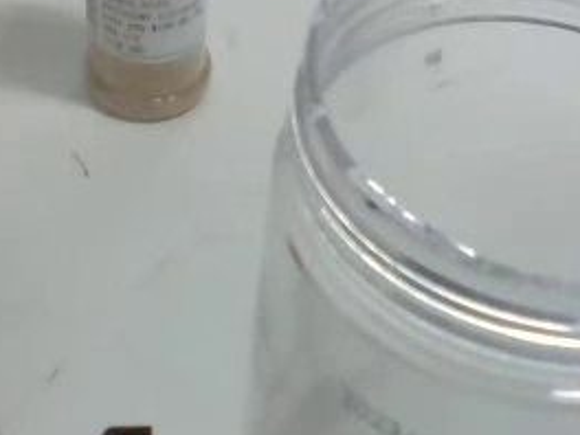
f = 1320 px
farther from lens, point (141,365) or point (299,392):
point (141,365)
less depth (point (75,429) vs point (420,411)):
point (420,411)
distance from camera to point (537,99):
16.7 centimetres
